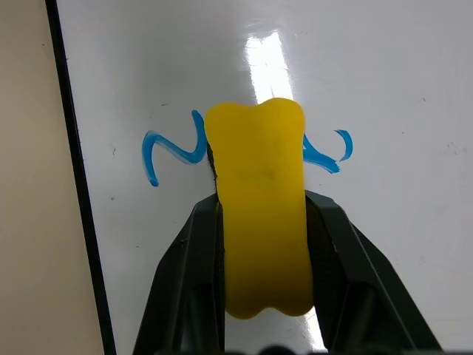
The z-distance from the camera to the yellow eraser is 82mm.
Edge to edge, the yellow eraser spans 23mm.
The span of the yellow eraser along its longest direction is 58mm.
